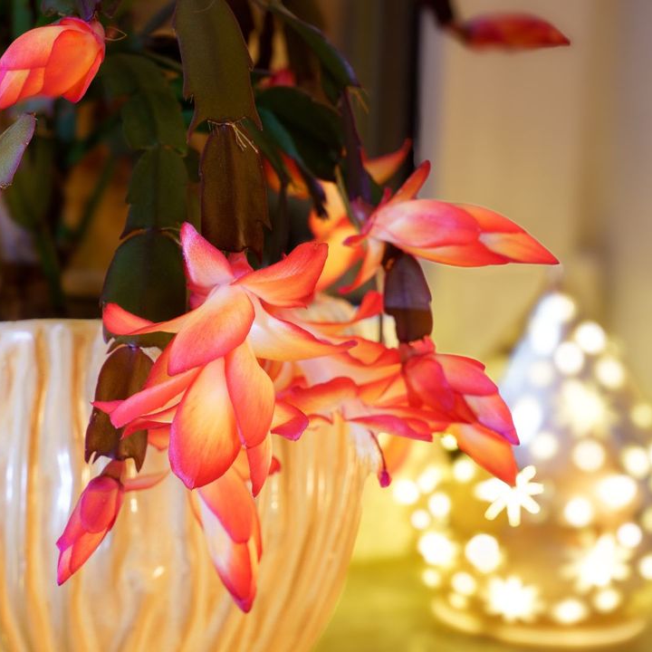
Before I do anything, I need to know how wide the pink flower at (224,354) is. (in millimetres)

The pink flower at (224,354): about 46 millimetres.

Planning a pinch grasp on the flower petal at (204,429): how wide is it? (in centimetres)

Probably around 1.7 centimetres.

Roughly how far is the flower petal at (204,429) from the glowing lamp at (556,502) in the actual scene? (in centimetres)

Roughly 32.3 centimetres in a straight line.

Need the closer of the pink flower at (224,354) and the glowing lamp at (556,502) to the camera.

The closer one is the pink flower.

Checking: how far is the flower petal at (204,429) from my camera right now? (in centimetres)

It's roughly 36.3 centimetres from the lens.

